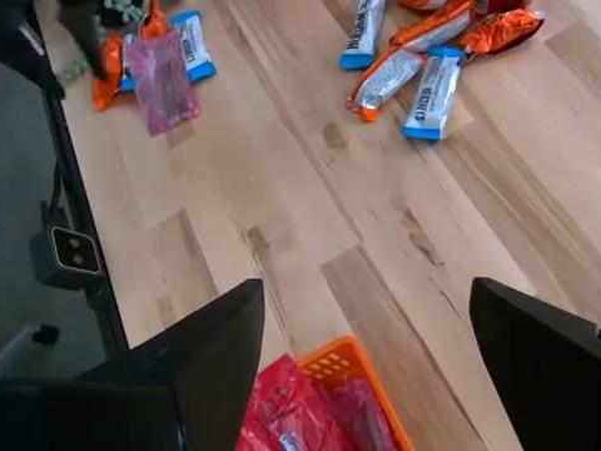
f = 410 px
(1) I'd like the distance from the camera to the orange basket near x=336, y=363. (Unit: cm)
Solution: It's about 26.9 centimeters away.
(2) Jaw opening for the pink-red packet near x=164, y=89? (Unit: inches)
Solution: 2.4 inches wide.
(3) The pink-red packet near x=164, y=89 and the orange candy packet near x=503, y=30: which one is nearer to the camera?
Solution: The orange candy packet is closer to the camera.
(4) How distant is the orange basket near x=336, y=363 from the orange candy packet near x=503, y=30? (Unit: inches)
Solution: It comes to 11.9 inches.
